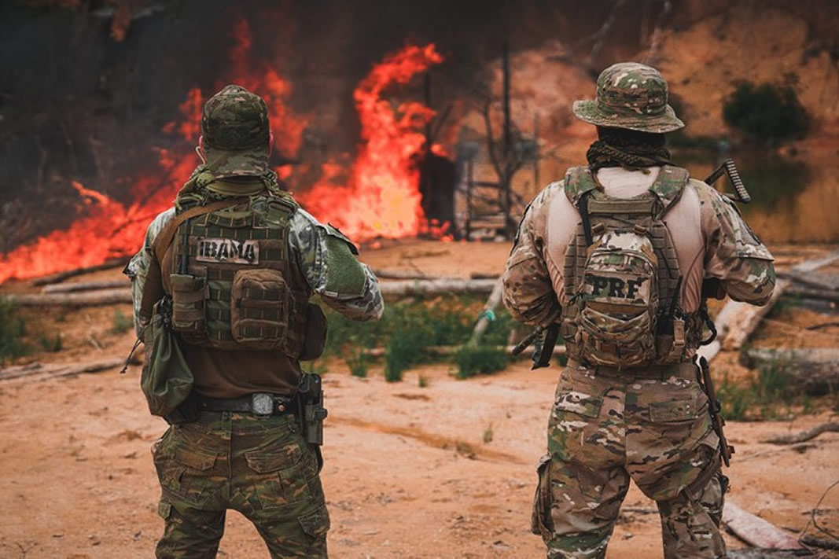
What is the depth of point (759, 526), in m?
5.008
